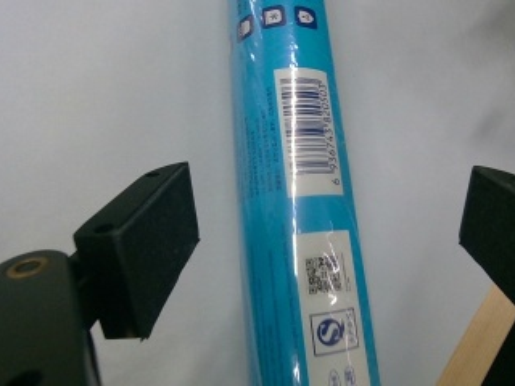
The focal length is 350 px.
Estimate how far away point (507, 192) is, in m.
0.084
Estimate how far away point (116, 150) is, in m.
0.200
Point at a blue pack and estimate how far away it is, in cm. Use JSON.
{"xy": [311, 343], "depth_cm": 13.2}
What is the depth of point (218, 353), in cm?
18.0
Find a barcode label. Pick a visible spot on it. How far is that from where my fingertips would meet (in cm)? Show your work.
Where the fingertips would meet: pixel (337, 199), depth ≈ 11.2 cm
Barcode label: pixel (304, 103), depth ≈ 15.7 cm
Ahead = object depth - fingertip depth = 15.7 - 11.2 = 4.5 cm
Right of the fingertips ≈ -1.0 cm
Down from the fingertips ≈ -4.2 cm
Distance = sqrt(ahead^2 + right^2 + down^2) = sqrt(4.5^2 + (-1.0)^2 + (-4.2)^2) = 6.2 cm
